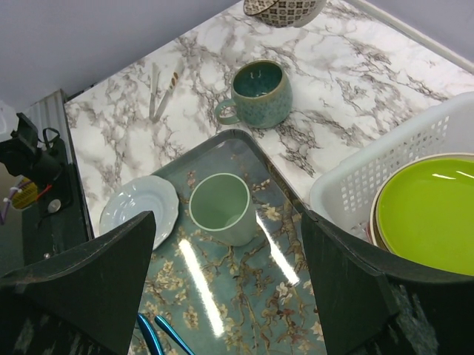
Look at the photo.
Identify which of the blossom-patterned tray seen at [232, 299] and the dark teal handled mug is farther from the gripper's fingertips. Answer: the dark teal handled mug
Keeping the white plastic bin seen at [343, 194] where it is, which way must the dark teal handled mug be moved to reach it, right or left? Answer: right
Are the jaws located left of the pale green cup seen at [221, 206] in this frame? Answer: no
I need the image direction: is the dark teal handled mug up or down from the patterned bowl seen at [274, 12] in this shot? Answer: down
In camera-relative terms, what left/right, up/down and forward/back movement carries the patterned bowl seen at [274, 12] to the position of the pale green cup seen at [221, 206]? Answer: left by 67 mm; down by 232 mm; forward by 88 mm
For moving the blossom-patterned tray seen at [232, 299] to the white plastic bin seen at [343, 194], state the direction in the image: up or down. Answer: up
